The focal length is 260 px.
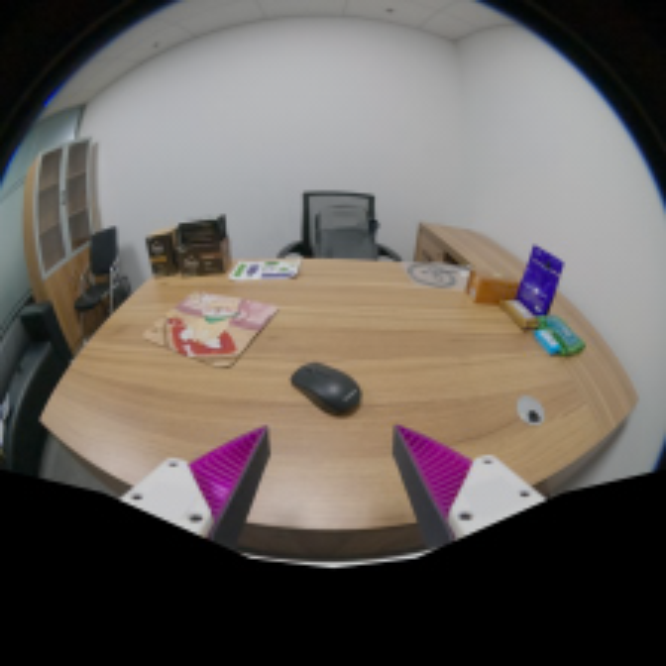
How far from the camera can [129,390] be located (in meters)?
0.334

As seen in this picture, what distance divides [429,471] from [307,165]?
1.905 metres

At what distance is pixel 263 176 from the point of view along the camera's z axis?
5.167 ft

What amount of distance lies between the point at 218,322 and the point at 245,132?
1.687 meters

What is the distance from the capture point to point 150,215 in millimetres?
1628

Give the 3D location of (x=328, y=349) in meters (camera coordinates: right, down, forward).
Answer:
(-0.009, 0.031, 0.458)

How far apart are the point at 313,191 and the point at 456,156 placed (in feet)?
3.782

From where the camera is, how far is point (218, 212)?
5.590 ft

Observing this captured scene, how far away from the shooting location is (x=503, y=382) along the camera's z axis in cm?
39.5

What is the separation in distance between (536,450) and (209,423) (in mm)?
489

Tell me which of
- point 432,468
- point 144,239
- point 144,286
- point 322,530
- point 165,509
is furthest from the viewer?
point 144,239

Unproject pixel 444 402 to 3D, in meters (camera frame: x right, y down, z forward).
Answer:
(0.170, 0.109, 0.363)

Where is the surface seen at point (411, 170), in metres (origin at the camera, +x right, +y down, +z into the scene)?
(0.564, -1.158, 1.550)

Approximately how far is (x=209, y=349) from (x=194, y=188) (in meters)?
1.811

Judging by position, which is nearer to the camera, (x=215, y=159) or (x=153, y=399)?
(x=153, y=399)

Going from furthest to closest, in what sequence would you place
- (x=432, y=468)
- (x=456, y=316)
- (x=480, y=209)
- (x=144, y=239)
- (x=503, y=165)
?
(x=144, y=239), (x=480, y=209), (x=503, y=165), (x=456, y=316), (x=432, y=468)

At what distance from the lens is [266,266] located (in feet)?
2.484

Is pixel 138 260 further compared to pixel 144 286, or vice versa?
pixel 138 260

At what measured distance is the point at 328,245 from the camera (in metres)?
1.297

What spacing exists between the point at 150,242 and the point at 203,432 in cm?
65.3

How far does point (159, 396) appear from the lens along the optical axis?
337 mm

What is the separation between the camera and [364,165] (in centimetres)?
154.4

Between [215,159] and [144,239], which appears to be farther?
[144,239]
